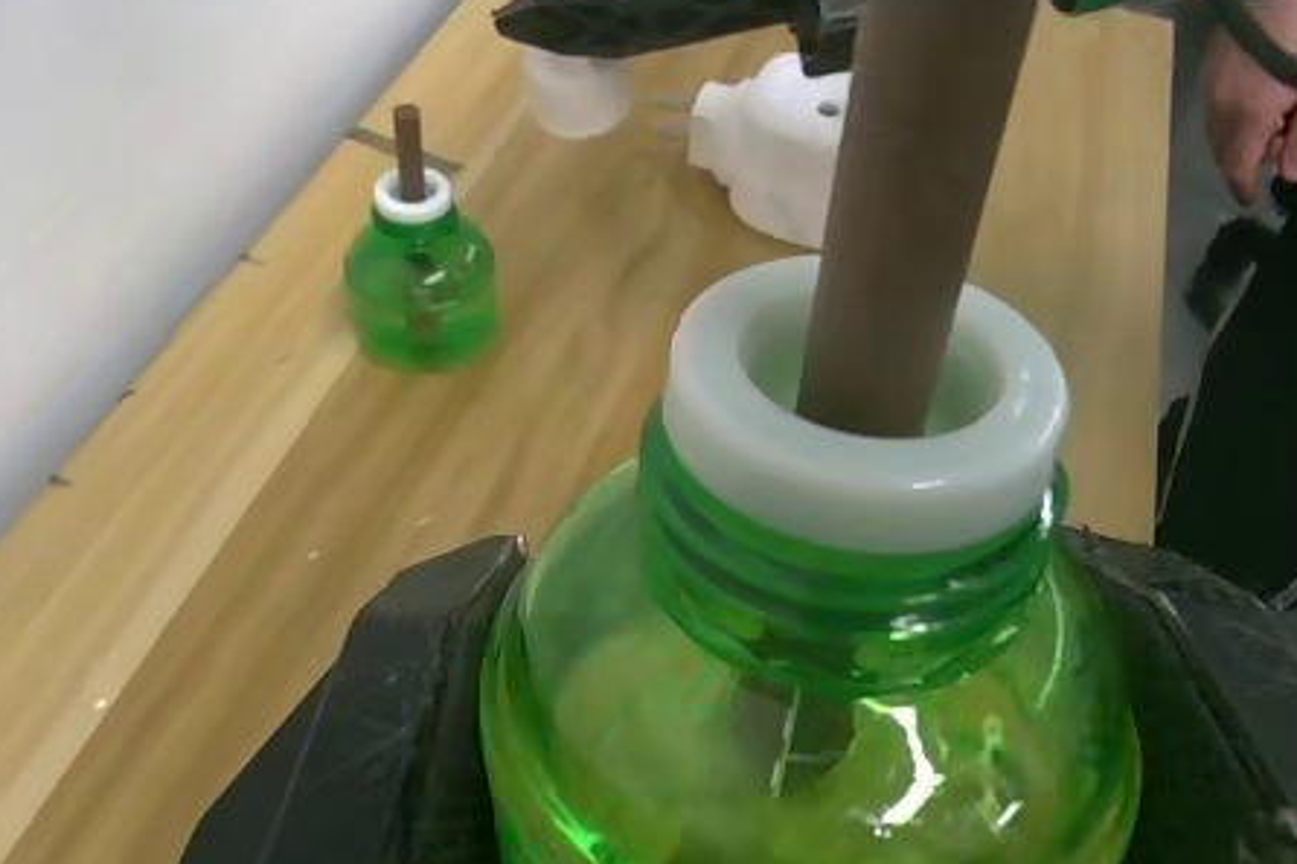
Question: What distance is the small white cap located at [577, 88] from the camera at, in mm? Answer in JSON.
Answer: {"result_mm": 298}

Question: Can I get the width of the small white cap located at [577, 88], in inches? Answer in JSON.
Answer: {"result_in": 1.1}

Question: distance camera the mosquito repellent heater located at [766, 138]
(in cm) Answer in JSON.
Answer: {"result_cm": 37.7}

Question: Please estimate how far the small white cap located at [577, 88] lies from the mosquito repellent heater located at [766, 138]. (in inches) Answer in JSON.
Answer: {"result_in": 3.8}

